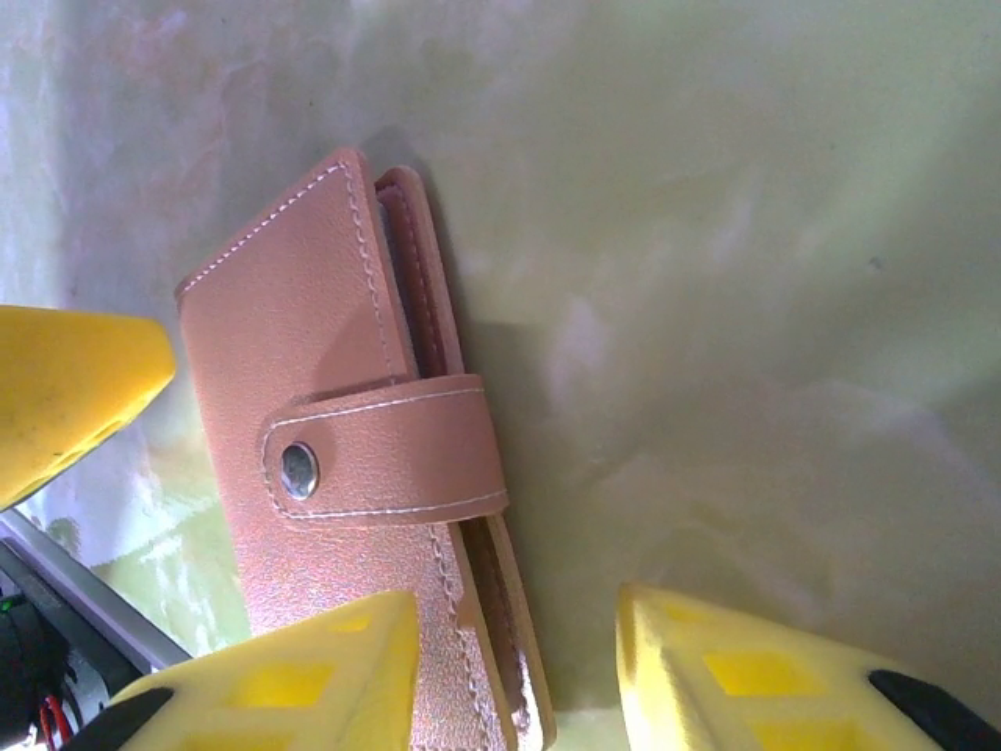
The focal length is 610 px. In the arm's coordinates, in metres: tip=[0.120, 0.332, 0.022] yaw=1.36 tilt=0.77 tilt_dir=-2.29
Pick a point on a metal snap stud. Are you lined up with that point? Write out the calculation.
Metal snap stud: pixel (301, 470)
Where the gripper would land, going straight down: (561, 588)
Offset right in the picture ≈ -0.037 m
Offset up in the picture ≈ 0.021 m
Picture right, in the arm's axes = (cos(yaw), sin(yaw)) = (cos(1.36), sin(1.36)) = (0.209, 0.978)
Picture up, in the arm's axes = (-sin(yaw), cos(yaw)) = (-0.978, 0.209)
Move = offset right · picture right + offset up · picture up = -0.037 · (0.209, 0.978) + 0.021 · (-0.978, 0.209) = (-0.028, -0.032) m
New position = tip + move = (0.120, 0.332) + (-0.028, -0.032) = (0.092, 0.300) m
Length of the move = √((-0.028)² + (-0.032)²) = 0.043 m
Lined up (within 0.02 m)? 0.043 ≥ 0.02, so no
